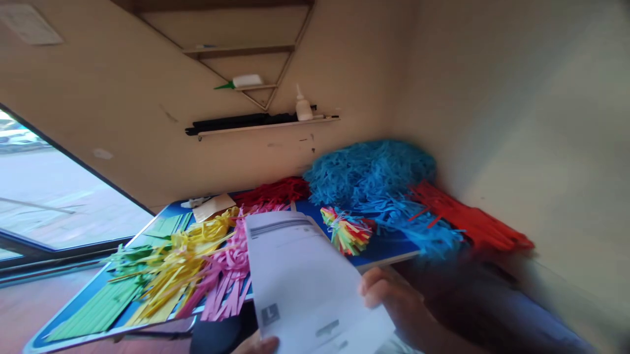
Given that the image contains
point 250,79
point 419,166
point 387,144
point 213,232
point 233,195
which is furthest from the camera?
point 233,195

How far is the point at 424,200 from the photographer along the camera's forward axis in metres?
0.590

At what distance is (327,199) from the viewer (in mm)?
659

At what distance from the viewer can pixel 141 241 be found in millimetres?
570

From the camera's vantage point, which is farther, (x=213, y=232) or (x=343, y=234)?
(x=213, y=232)

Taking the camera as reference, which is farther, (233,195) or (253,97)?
(233,195)

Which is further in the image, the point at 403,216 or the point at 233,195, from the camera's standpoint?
the point at 233,195

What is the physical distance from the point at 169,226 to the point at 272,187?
440mm

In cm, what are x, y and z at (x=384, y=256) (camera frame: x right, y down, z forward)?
(17.6, 28.3, 41.7)

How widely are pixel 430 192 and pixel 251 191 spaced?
0.793m

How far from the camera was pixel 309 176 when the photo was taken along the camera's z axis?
0.764m

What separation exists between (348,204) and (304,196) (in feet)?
0.677

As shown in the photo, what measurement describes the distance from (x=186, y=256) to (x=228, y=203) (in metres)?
0.283

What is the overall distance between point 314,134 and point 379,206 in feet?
1.657

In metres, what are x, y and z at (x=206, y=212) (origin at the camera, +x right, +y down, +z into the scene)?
(-0.480, 0.203, 0.664)

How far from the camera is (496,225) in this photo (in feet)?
1.484

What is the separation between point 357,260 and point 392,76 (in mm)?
863

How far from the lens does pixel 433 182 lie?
63.6cm

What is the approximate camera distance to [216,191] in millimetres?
816

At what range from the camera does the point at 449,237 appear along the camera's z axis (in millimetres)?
435

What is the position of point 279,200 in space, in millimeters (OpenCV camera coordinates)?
(-177, 143, 695)

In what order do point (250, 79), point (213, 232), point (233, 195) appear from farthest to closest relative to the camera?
point (233, 195)
point (213, 232)
point (250, 79)

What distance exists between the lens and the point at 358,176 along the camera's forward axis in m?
0.653
